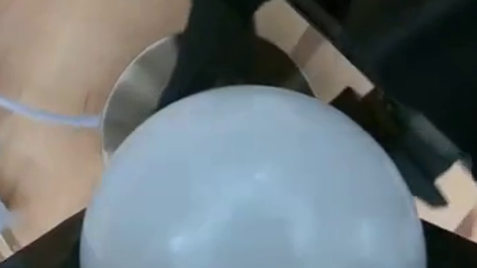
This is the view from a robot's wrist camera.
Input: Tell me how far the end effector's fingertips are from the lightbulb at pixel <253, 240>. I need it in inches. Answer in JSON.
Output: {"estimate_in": 1.7}
